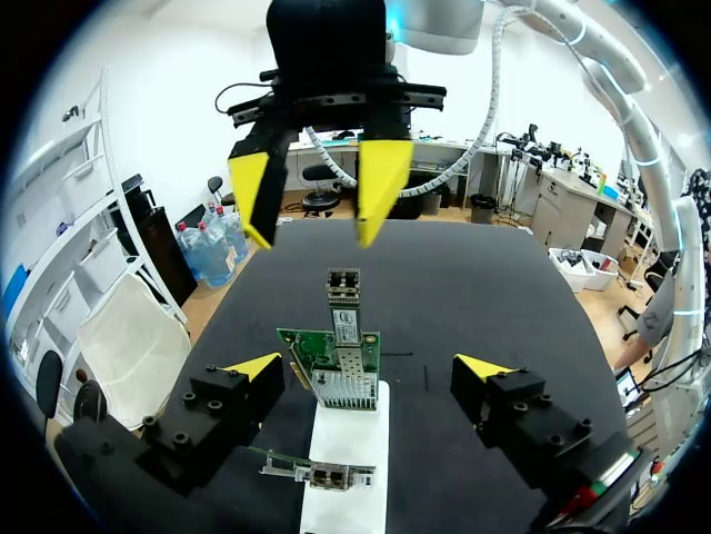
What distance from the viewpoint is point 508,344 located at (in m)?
0.279

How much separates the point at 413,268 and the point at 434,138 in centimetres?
232.9

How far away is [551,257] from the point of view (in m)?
1.400

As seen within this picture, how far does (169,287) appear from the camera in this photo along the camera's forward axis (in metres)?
1.268

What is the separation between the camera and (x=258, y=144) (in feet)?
0.340

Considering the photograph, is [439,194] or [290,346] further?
[439,194]

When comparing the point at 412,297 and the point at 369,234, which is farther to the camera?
the point at 412,297

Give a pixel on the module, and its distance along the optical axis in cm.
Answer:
(343, 287), 12.2 cm

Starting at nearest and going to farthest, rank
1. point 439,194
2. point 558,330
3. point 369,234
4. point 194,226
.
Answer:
point 369,234, point 558,330, point 194,226, point 439,194

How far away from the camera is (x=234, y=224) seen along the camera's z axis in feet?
5.280

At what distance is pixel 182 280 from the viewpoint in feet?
4.579

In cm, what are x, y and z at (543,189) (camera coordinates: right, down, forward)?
(146.3, -68.0, 143.1)

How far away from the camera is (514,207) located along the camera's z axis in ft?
6.555

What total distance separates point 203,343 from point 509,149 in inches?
107.65

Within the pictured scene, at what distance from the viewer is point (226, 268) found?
154.7 cm

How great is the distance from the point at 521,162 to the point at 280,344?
2.548 meters

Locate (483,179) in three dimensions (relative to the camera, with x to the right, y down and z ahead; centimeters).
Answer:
(139.6, -109.9, 237.8)

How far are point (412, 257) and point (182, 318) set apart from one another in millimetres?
1643
